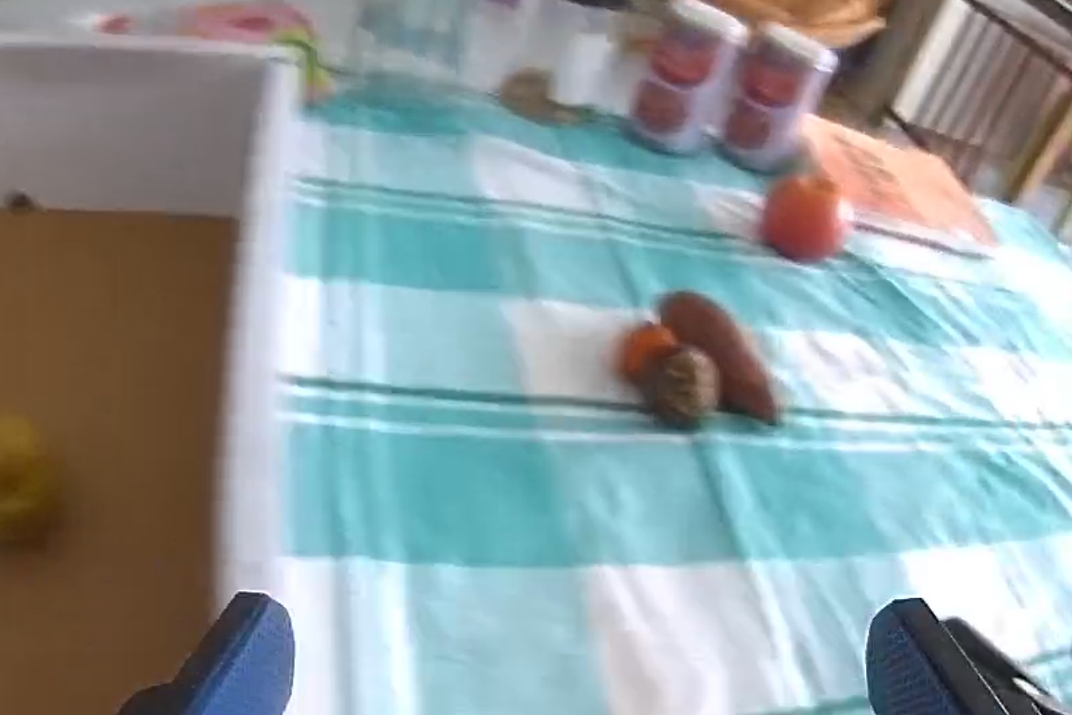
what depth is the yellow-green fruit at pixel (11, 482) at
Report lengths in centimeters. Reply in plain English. The yellow-green fruit at pixel (11, 482) sits 23.5cm from the camera.
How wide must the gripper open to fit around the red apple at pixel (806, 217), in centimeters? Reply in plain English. Width-wise, the red apple at pixel (806, 217) comes in at 6.5cm.
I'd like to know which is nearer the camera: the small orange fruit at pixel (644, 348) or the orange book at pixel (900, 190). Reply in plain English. Looking at the small orange fruit at pixel (644, 348) and the orange book at pixel (900, 190), the camera sits closer to the small orange fruit.
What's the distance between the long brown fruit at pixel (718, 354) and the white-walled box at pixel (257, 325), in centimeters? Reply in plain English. The actual distance between the long brown fruit at pixel (718, 354) and the white-walled box at pixel (257, 325) is close to 25.9cm.
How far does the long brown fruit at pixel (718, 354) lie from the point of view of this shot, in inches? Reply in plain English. From where the picture was taken, the long brown fruit at pixel (718, 354) is about 17.1in away.
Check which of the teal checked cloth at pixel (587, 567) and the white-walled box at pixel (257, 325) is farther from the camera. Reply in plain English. For the teal checked cloth at pixel (587, 567) versus the white-walled box at pixel (257, 325), the deeper object is the teal checked cloth.
